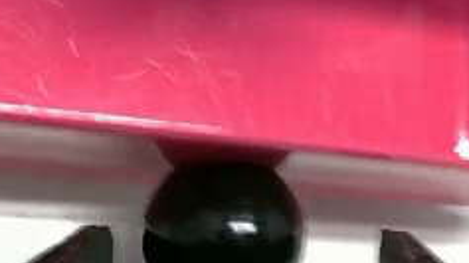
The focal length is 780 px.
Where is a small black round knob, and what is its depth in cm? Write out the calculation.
Position in the image: (226, 220)
Opposite edges: (143, 239), (299, 239)
Apparent size = 299 - 143 = 156 px
Physical size ≈ 2.8 cm
Depth = focal length · physical size / apparent size = 780 · 2.8 / 156 = 14.0 cm
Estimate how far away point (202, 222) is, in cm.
13.5
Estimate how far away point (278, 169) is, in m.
0.151
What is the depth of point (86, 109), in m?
0.161
